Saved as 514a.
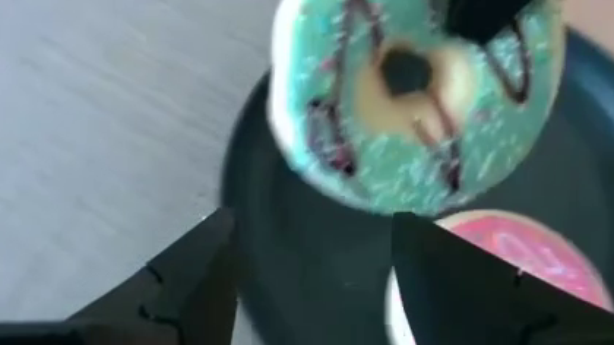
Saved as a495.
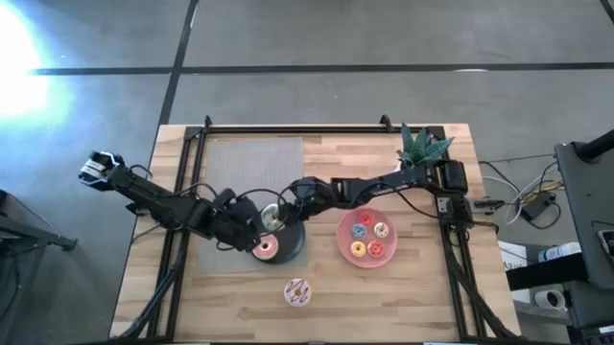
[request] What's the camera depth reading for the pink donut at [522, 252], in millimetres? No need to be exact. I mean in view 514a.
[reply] 177
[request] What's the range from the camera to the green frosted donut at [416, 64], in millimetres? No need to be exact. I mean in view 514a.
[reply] 119
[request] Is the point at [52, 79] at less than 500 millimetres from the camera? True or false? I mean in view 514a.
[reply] True.
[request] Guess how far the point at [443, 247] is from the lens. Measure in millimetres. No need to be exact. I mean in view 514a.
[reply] 87
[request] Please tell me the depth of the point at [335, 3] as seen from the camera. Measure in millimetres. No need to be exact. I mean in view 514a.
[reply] 109
